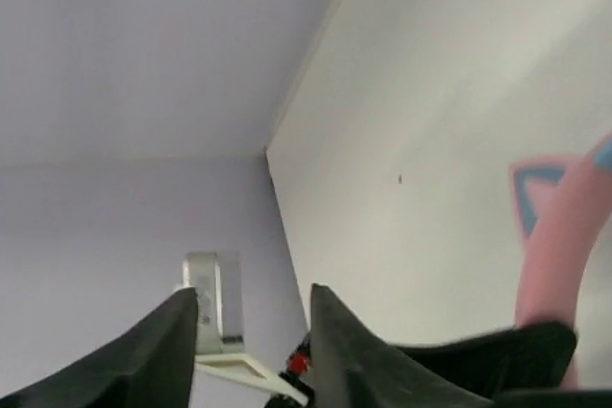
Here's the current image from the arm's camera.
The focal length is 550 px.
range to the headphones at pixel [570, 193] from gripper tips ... 7.3 inches.
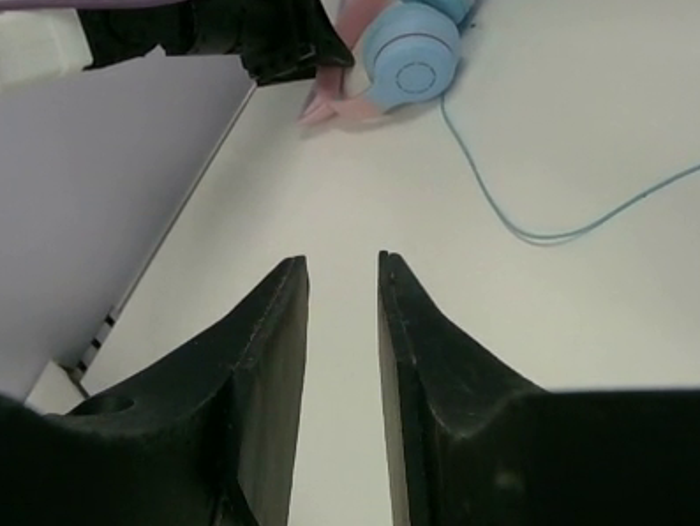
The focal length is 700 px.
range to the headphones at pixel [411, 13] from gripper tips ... 17.6 inches.
